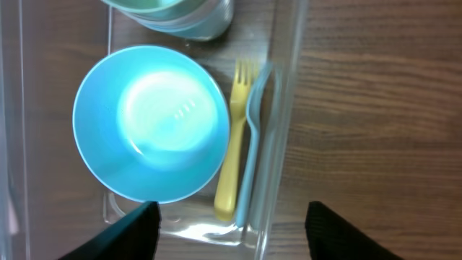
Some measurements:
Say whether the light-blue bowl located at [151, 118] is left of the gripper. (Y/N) Y
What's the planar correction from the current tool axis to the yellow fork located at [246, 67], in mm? 16 millimeters to the right, then 32 millimeters up
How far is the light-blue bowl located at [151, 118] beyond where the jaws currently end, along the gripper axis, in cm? About 13.0 centimeters
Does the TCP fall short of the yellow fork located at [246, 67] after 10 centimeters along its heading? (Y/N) Y
